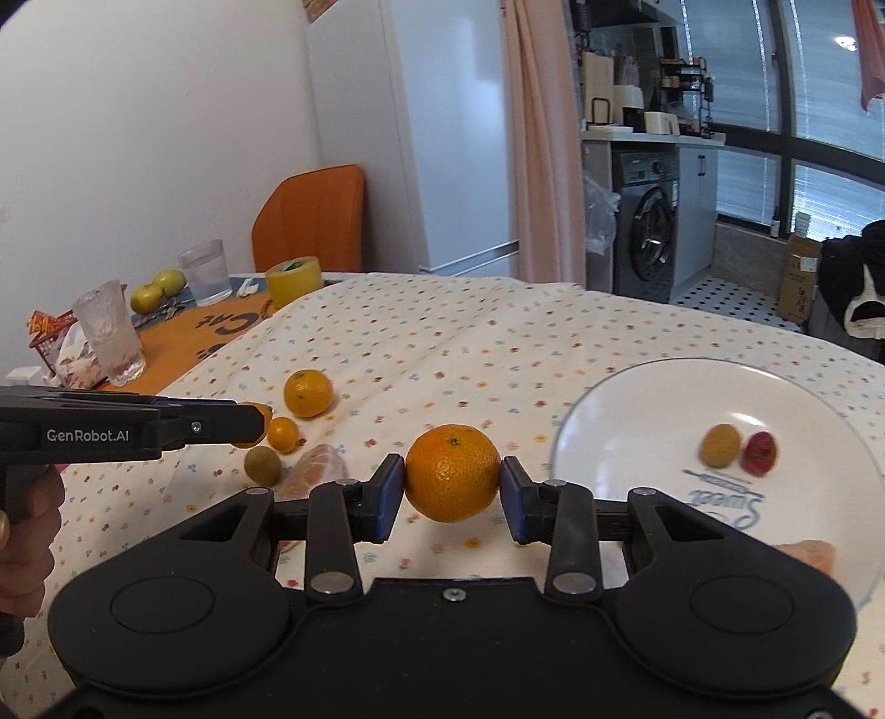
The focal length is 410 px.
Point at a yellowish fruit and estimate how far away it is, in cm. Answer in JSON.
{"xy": [453, 463], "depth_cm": 12.9}
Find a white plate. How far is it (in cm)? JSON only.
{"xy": [637, 430], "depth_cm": 23.8}
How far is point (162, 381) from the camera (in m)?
0.405
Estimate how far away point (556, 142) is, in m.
1.059
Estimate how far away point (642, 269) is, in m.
1.674
